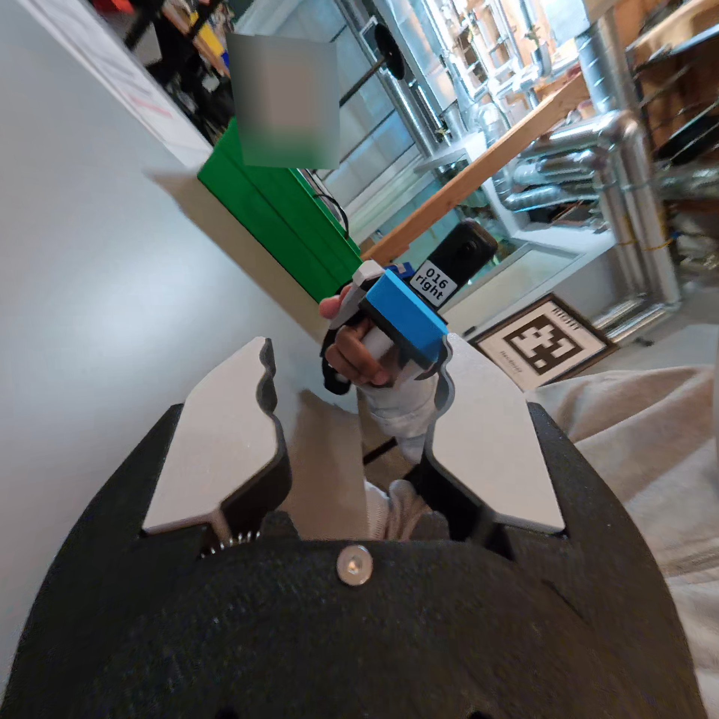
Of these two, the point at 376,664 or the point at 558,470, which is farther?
the point at 558,470

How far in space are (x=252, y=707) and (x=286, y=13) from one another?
7.65 m

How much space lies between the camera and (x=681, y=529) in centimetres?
23.3

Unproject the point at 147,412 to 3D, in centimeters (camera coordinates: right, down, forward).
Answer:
(-10.2, 2.6, 14.6)

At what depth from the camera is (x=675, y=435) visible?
0.28 m

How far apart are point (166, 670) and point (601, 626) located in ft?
0.21

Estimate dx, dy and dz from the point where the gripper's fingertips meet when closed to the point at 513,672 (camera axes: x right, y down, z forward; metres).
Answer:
(0.021, 0.051, -0.105)

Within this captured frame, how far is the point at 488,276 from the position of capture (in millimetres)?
3947

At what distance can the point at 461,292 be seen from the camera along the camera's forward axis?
13.485 feet

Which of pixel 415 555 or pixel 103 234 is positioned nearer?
pixel 415 555

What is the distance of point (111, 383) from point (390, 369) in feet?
0.68

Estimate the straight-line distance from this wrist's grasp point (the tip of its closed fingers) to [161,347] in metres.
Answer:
0.12

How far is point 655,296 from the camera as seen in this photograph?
2592mm

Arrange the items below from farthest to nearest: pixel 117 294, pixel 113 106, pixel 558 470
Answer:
pixel 113 106 → pixel 117 294 → pixel 558 470

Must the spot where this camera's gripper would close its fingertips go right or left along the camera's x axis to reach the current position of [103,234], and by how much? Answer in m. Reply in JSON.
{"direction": "left", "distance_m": 0.163}

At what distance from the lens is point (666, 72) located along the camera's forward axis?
7.375 feet

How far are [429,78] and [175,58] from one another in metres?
4.58

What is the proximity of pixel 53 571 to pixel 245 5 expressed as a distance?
6530mm

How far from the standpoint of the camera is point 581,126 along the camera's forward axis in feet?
7.11

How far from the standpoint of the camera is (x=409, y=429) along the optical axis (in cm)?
37.9

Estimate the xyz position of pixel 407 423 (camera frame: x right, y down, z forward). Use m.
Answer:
(0.060, 0.079, 0.374)

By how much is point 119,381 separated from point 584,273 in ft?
11.82

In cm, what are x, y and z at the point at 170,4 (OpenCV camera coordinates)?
(-146.7, -275.0, 233.8)

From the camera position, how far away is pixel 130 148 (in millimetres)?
296

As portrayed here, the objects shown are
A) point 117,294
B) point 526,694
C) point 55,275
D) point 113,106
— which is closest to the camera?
point 526,694

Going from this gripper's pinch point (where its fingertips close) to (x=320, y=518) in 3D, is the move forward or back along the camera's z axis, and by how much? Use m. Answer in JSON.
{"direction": "forward", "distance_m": 0.053}

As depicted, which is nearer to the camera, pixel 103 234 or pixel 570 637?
pixel 570 637
